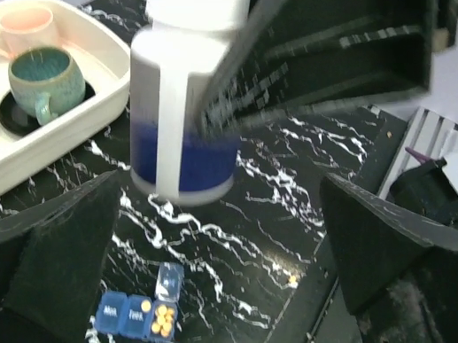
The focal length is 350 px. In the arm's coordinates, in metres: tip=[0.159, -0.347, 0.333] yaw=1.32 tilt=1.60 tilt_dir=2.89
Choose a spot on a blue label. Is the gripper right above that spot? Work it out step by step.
Blue label: pixel (207, 160)
Going straight down, the gripper lands at: (219, 181)
Error right in the image ~ -0.006 m
Error up in the image ~ 0.003 m
Image right, in the arm's axes = (cos(yaw), sin(yaw)) = (cos(1.32), sin(1.32)) = (0.248, 0.969)
Image up, in the arm's axes = (-sin(yaw), cos(yaw)) = (-0.969, 0.248)
Move = error right * image right + error up * image up = -0.006 * (0.248, 0.969) + 0.003 * (-0.969, 0.248) = (-0.004, -0.005) m
New position = tip + move = (0.159, -0.347) + (-0.004, -0.005) = (0.155, -0.352) m
Length of the move = sqrt((-0.004)**2 + (-0.005)**2) = 0.006 m
Lined up (within 0.02 m)? 0.006 < 0.02, so yes
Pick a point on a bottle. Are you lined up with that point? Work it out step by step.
Bottle: pixel (197, 14)
Going straight down, the gripper lands at: (219, 181)
Error right in the image ~ -0.013 m
Error up in the image ~ 0.027 m
Image right, in the arm's axes = (cos(yaw), sin(yaw)) = (cos(1.32), sin(1.32)) = (0.248, 0.969)
Image up, in the arm's axes = (-sin(yaw), cos(yaw)) = (-0.969, 0.248)
Move = error right * image right + error up * image up = -0.013 * (0.248, 0.969) + 0.027 * (-0.969, 0.248) = (-0.029, -0.006) m
New position = tip + move = (0.159, -0.347) + (-0.029, -0.006) = (0.130, -0.353) m
Length of the move = sqrt((-0.029)**2 + (-0.006)**2) = 0.030 m
Lined up (within 0.02 m)? 0.030 >= 0.02, so no
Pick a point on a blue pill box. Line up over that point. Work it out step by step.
Blue pill box: pixel (172, 273)
Going straight down, the gripper lands at: (219, 181)
Error right in the image ~ -0.030 m
Error up in the image ~ 0.065 m, after correcting for the viewing angle (in raw pixels, the point is below the landing spot)
Image right, in the arm's axes = (cos(yaw), sin(yaw)) = (cos(1.32), sin(1.32)) = (0.248, 0.969)
Image up, in the arm's axes = (-sin(yaw), cos(yaw)) = (-0.969, 0.248)
Move = error right * image right + error up * image up = -0.030 * (0.248, 0.969) + 0.065 * (-0.969, 0.248) = (-0.070, -0.013) m
New position = tip + move = (0.159, -0.347) + (-0.070, -0.013) = (0.089, -0.360) m
Length of the move = sqrt((-0.070)**2 + (-0.013)**2) = 0.071 m
Already lined up (within 0.02 m)? 0.071 >= 0.02, so no
